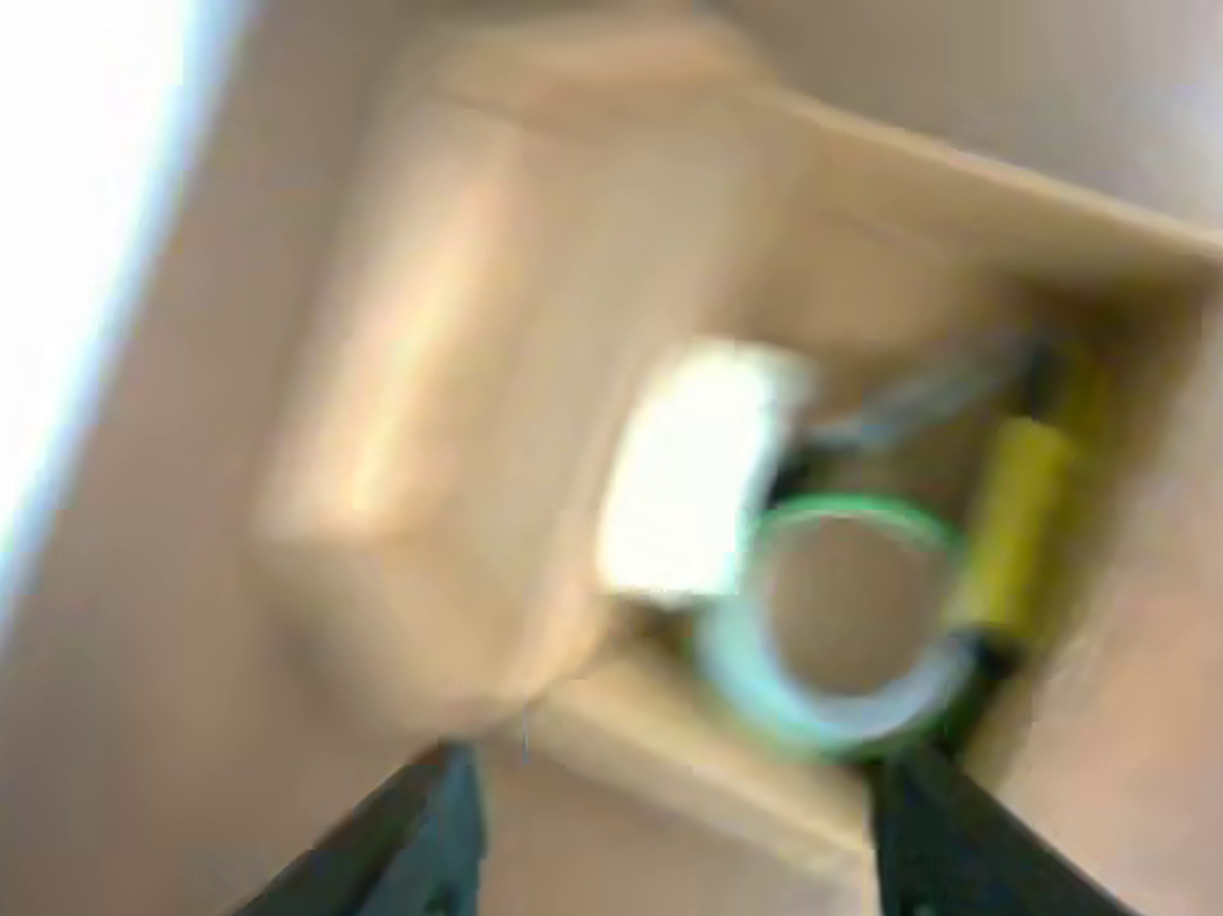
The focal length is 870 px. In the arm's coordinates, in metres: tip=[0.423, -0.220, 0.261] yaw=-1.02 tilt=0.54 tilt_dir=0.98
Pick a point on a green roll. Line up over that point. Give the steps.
Green roll: pixel (839, 625)
Going straight down, the gripper lands at: (845, 583)
Error right in the picture ≈ -0.002 m
Error up in the picture ≈ -0.017 m
Picture right, in the arm's axes = (cos(yaw), sin(yaw)) = (cos(-1.02), sin(-1.02)) = (0.523, -0.852)
Picture up, in the arm's axes = (-sin(yaw), cos(yaw)) = (0.852, 0.523)
Move = error right · picture right + error up · picture up = -0.002 · (0.523, -0.852) + (-0.017) · (0.852, 0.523) = (-0.016, -0.007) m
Goal = tip + move = (0.423, -0.220) + (-0.016, -0.007) = (0.407, -0.227) m
Distance to move = √((-0.016)² + (-0.007)²) = 0.017 m
Lined up to begin with (within 0.02 m)? 0.017 < 0.02, so yes
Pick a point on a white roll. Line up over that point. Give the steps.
White roll: pixel (699, 473)
Going straight down, the gripper lands at: (845, 583)
Error right in the picture ≈ -0.046 m
Error up in the picture ≈ 0.042 m
Picture right, in the arm's axes = (cos(yaw), sin(yaw)) = (cos(-1.02), sin(-1.02)) = (0.523, -0.852)
Picture up, in the arm's axes = (-sin(yaw), cos(yaw)) = (0.852, 0.523)
Move = error right · picture right + error up · picture up = -0.046 · (0.523, -0.852) + 0.042 · (0.852, 0.523) = (0.012, 0.061) m
Goal = tip + move = (0.423, -0.220) + (0.012, 0.061) = (0.435, -0.159) m
Distance to move = √(0.012² + 0.061²) = 0.062 m
Lined up to begin with (within 0.02 m)? 0.062 ≥ 0.02, so no
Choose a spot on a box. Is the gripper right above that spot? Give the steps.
Box: pixel (510, 399)
Going straight down, the gripper lands at: (845, 583)
Error right in the picture ≈ -0.147 m
Error up in the picture ≈ 0.076 m
Picture right, in the arm's axes = (cos(yaw), sin(yaw)) = (cos(-1.02), sin(-1.02)) = (0.523, -0.852)
Picture up, in the arm's axes = (-sin(yaw), cos(yaw)) = (0.852, 0.523)
Move = error right · picture right + error up · picture up = -0.147 · (0.523, -0.852) + 0.076 · (0.852, 0.523) = (-0.012, 0.165) m
Goal = tip + move = (0.423, -0.220) + (-0.012, 0.165) = (0.411, -0.055) m
Distance to move = √((-0.012)² + 0.165²) = 0.165 m
Lined up (within 0.02 m)? 0.165 ≥ 0.02, so no
